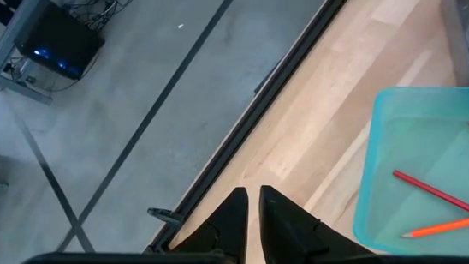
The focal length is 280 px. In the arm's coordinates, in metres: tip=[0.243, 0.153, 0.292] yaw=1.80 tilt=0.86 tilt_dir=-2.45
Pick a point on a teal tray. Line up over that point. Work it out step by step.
Teal tray: at (424, 143)
Going straight down, the gripper lands at: (341, 249)
Offset right in the image ≈ 0.121 m
Offset up in the image ≈ 0.125 m
Image right, in the arm's axes = (cos(yaw), sin(yaw)) = (cos(1.80), sin(1.80)) = (-0.227, 0.974)
Image up, in the arm's axes = (-sin(yaw), cos(yaw)) = (-0.974, -0.227)
Move = offset right × image right + offset up × image up = 0.121 × (-0.227, 0.974) + 0.125 × (-0.974, -0.227) = (-0.149, 0.089) m
Target = tip + move = (0.243, 0.153) + (-0.149, 0.089) = (0.094, 0.242) m
Distance to move = √((-0.149)² + 0.089²) = 0.174 m
Lined up before the move (within 0.02 m)? 0.174 ≥ 0.02, so no
